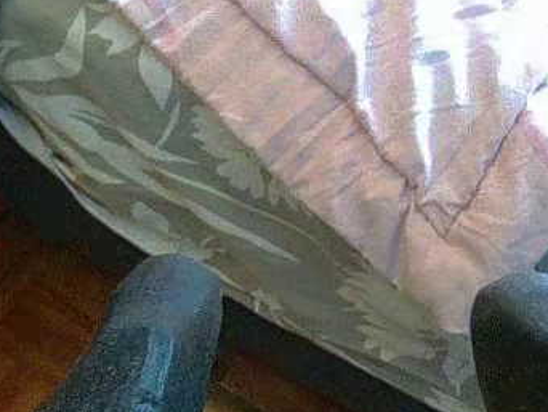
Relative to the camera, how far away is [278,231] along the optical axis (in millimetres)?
423

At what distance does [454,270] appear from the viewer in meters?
0.321

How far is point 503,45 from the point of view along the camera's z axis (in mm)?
329

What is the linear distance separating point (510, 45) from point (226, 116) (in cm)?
15.4

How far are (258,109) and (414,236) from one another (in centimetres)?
10.9

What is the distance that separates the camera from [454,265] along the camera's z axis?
32.1cm

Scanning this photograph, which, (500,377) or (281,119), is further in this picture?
(281,119)

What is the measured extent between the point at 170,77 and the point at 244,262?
14.7cm

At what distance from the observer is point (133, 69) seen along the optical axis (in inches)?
15.53

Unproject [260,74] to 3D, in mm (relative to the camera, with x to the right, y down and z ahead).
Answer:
(-6, -71, 357)

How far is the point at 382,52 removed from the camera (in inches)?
13.24

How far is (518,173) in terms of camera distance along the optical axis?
1.007 feet

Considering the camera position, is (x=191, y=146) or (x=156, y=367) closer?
(x=156, y=367)

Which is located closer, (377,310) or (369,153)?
(369,153)

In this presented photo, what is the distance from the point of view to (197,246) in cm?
49.9

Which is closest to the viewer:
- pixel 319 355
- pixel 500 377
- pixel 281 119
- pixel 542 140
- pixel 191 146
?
pixel 500 377

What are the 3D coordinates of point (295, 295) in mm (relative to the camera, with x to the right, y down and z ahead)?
(17, 66, 465)

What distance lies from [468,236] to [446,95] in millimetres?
72

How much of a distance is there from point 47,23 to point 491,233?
295 millimetres

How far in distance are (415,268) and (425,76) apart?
99mm

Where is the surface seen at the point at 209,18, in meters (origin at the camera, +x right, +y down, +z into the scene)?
(-0.035, -0.103, 0.368)

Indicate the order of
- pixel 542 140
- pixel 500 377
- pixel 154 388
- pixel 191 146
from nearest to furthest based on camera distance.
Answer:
pixel 154 388 → pixel 500 377 → pixel 542 140 → pixel 191 146

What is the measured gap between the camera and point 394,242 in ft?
1.113
